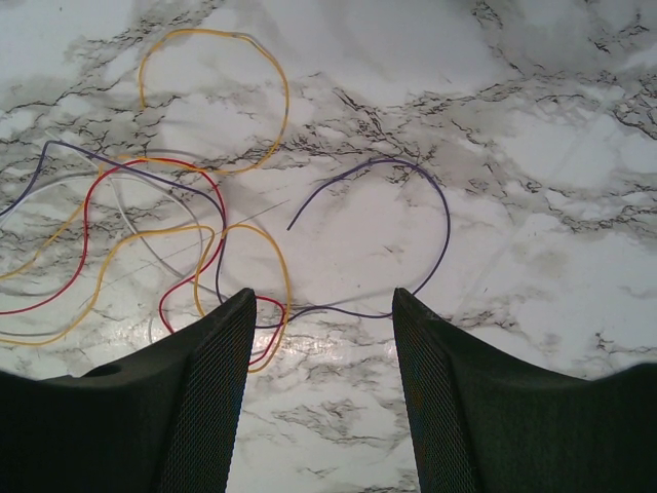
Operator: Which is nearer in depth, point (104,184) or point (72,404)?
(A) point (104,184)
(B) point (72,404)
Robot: B
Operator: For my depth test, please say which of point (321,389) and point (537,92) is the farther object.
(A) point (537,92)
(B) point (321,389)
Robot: B
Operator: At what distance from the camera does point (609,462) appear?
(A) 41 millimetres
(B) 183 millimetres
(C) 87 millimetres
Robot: A
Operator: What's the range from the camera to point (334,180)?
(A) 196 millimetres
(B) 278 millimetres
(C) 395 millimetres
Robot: B
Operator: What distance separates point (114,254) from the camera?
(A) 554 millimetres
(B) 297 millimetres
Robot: B
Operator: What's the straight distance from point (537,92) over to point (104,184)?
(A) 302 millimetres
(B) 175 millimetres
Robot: A
